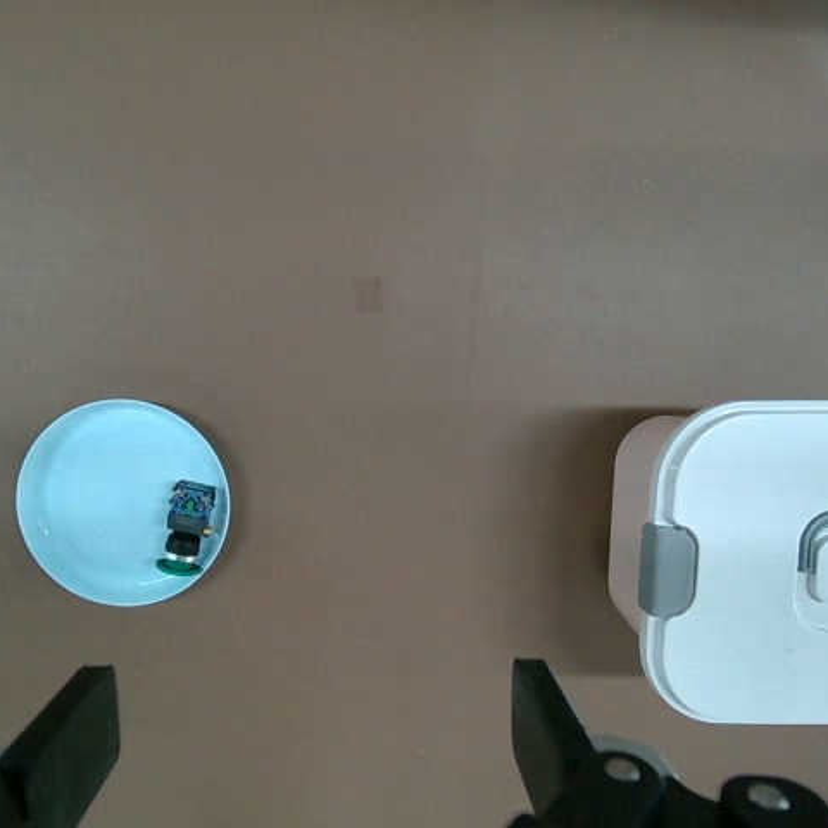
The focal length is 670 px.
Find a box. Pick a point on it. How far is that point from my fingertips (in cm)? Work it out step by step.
Where the fingertips would meet: at (319, 674), depth ≈ 16.4 cm
Box: at (787, 563), depth ≈ 46.4 cm
Forward = object depth - fingertip depth = 46.4 - 16.4 = 30.0 cm
Right of the fingertips ≈ 30.9 cm
Down from the fingertips ≈ 3.7 cm
Total distance = √(forward² + right² + down²) = √(30.0² + 30.9² + 3.7²) = 43.2 cm
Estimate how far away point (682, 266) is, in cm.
59.4
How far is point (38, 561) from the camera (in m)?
0.583
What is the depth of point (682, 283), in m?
0.596
